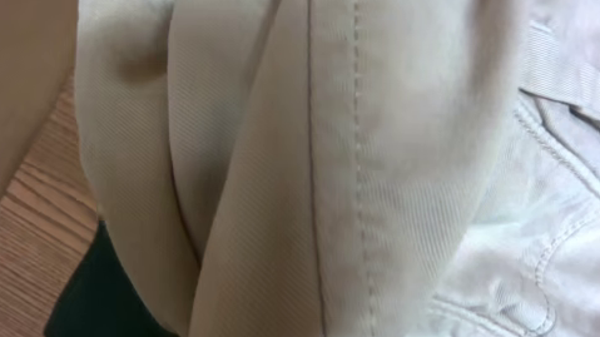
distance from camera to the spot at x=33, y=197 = 286 mm
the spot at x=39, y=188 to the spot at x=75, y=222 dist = 38 mm
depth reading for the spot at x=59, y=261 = 281 mm
